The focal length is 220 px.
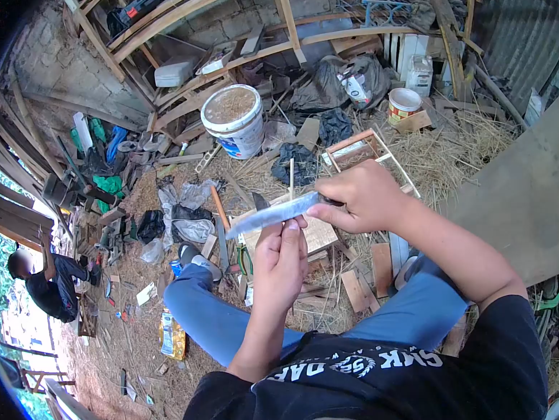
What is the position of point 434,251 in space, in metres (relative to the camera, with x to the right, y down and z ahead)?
(0.211, 0.057, 0.245)

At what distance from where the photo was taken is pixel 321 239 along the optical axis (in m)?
0.693

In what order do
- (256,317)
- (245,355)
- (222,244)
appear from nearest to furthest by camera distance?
(256,317)
(245,355)
(222,244)

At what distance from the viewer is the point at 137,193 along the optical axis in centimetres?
127.8

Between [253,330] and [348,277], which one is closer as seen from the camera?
[253,330]

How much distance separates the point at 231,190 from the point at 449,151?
1.160 m

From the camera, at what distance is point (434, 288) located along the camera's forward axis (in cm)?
31.2

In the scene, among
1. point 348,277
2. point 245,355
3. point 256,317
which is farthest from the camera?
point 348,277

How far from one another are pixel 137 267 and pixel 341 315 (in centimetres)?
126.2

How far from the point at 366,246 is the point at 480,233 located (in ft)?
1.646

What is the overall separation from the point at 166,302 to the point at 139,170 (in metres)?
1.321

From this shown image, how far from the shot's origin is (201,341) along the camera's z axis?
48.2cm

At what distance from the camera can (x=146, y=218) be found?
1.153m

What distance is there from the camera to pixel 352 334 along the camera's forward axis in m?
0.483

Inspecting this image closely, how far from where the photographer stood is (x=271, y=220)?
25.5cm

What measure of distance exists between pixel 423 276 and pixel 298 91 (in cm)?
124.9

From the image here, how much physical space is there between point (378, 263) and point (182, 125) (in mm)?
1559

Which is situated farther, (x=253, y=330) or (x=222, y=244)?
(x=222, y=244)

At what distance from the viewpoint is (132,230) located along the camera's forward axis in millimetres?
1153

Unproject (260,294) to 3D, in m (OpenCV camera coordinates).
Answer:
(-0.025, 0.102, 0.256)

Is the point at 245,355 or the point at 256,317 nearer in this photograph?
the point at 256,317

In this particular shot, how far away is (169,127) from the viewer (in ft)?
4.380

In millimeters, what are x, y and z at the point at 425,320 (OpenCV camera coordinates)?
(262, 205, 303)
